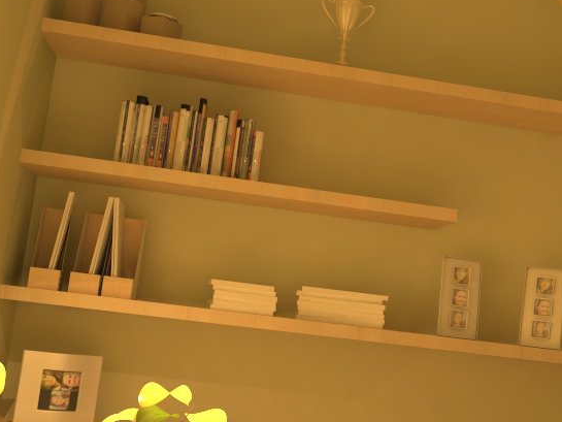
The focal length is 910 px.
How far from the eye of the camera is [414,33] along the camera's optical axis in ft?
10.5

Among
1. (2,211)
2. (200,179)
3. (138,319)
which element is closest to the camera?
(2,211)

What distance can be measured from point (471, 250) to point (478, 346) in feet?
1.46

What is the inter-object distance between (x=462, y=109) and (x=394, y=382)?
948 millimetres

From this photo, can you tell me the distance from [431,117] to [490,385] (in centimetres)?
95

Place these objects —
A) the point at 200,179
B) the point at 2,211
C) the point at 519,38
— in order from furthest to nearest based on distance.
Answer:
the point at 519,38 → the point at 200,179 → the point at 2,211

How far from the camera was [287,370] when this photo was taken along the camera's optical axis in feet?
9.99

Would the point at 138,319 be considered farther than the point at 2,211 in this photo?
Yes

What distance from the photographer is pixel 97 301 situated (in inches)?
107

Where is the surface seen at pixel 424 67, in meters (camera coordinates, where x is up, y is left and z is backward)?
(0.51, -0.51, -3.20)

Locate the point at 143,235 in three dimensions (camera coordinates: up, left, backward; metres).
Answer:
(-0.08, 0.43, -2.95)

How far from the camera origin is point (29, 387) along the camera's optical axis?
8.98 feet

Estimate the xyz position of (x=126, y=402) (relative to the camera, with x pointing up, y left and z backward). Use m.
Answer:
(-0.62, 0.50, -2.99)

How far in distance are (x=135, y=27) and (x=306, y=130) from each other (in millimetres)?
661

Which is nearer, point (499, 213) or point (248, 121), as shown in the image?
point (248, 121)

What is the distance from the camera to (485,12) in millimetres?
3238

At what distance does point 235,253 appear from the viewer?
10.1ft

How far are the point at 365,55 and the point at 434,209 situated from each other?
67 cm

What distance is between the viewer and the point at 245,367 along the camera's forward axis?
304 centimetres

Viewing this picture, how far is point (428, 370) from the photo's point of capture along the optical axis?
10.1ft

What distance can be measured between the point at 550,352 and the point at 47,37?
72.3 inches

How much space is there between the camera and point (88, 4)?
2.85m
